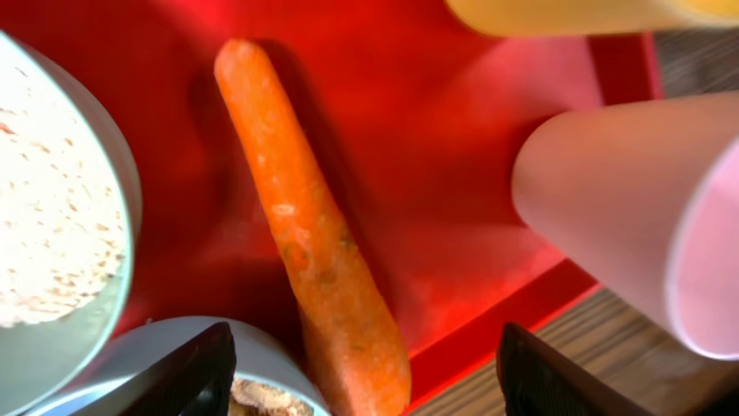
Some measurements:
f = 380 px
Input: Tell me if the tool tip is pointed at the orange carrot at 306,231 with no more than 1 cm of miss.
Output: no
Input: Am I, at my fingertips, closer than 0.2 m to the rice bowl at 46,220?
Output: yes
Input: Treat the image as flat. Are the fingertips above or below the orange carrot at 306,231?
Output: below
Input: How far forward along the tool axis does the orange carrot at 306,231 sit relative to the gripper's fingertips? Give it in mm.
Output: 36 mm
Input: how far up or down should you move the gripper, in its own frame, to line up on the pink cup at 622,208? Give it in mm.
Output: 29 mm up
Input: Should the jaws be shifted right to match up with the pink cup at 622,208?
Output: yes
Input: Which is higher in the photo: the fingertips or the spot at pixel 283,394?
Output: the fingertips
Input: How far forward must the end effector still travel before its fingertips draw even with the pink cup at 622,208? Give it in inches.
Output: 0.7 in
